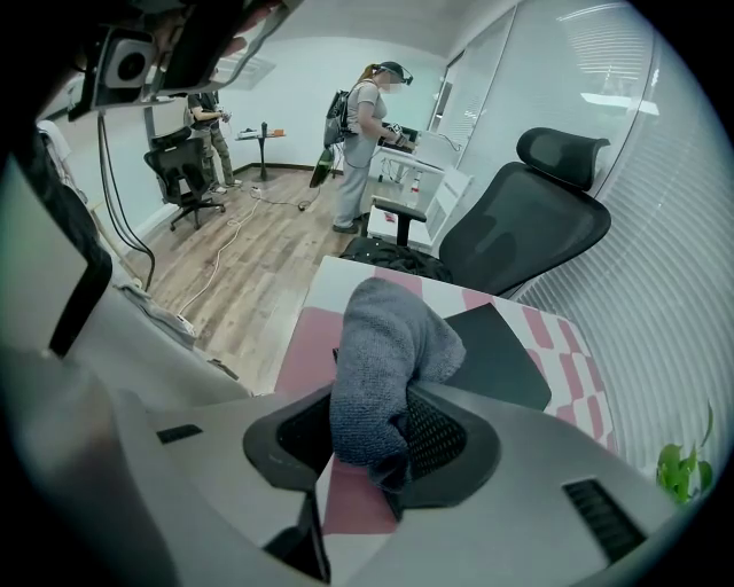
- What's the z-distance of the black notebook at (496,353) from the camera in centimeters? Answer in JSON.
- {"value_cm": 16.1}
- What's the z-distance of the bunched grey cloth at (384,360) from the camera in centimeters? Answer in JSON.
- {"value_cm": 8.9}
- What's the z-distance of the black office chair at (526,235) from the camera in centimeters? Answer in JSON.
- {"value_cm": 36.8}
